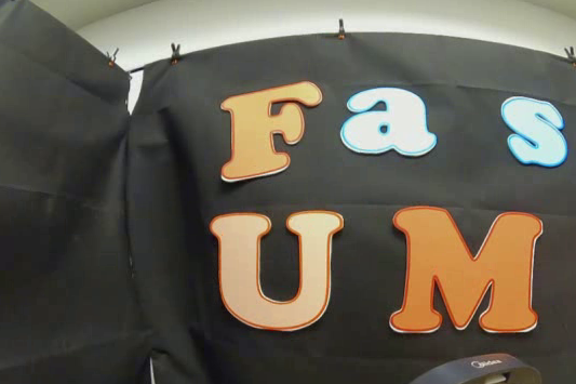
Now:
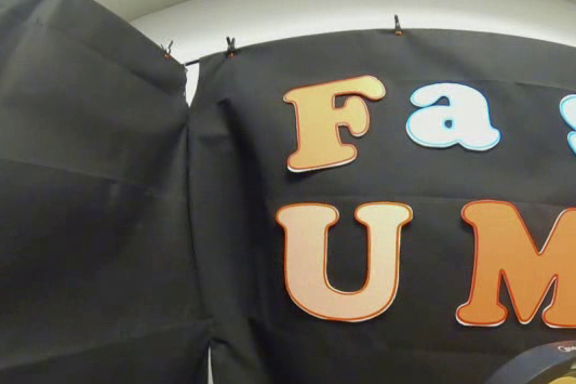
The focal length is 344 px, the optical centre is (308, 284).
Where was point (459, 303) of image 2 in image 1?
[393, 310]
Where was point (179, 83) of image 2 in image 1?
[122, 92]
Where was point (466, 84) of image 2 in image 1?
[405, 89]
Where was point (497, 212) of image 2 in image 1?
[430, 218]
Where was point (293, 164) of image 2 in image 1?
[227, 174]
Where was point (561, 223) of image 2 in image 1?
[497, 227]
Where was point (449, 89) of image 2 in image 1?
[386, 93]
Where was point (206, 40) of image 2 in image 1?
[151, 47]
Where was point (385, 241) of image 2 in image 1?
[316, 250]
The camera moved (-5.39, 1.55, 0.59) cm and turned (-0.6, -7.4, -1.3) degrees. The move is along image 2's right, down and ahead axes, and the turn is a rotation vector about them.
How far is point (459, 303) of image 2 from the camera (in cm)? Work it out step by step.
Same point in image 1: (393, 310)
Lens distortion: too large to triangulate
Depth: about 72.2 cm
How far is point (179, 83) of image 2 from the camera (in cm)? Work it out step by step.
Same point in image 1: (122, 92)
Lens distortion: too large to triangulate
Depth: about 90.1 cm
